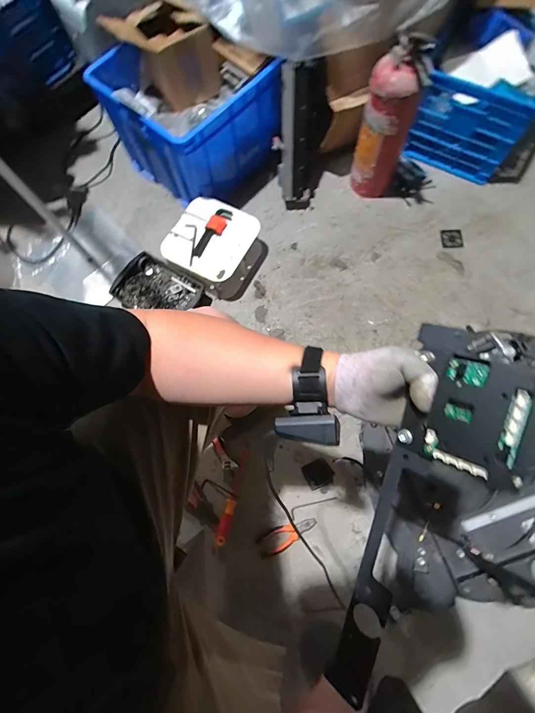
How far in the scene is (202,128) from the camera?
0.870m

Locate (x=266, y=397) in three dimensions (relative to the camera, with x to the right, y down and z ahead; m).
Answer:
(-0.001, 0.045, 0.368)

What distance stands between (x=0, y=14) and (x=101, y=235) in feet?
2.055

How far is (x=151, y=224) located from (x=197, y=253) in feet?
0.976

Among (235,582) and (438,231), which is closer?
(235,582)

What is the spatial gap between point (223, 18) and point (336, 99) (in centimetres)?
36.4

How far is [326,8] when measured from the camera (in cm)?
79.6

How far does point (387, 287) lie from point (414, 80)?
0.498m

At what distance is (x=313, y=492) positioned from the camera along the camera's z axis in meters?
0.871

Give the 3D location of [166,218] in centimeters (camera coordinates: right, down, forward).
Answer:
(-34.6, -47.2, 114.2)

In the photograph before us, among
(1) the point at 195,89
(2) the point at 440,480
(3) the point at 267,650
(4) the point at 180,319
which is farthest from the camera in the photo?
(1) the point at 195,89

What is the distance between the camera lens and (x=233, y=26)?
2.948 feet

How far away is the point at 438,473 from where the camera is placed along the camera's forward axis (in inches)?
28.39

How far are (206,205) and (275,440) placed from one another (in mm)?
717

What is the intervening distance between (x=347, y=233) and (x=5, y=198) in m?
1.165

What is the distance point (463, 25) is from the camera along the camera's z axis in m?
0.930

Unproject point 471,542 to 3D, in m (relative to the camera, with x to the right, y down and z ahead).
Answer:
(0.407, 0.370, 0.666)

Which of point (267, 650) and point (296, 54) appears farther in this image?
point (296, 54)

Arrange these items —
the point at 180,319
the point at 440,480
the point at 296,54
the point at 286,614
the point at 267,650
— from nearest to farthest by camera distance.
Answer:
1. the point at 180,319
2. the point at 267,650
3. the point at 440,480
4. the point at 286,614
5. the point at 296,54

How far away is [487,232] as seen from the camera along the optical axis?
1.049 metres

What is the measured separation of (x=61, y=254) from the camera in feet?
3.531

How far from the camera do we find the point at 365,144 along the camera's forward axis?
0.951 m

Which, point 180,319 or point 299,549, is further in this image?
point 299,549
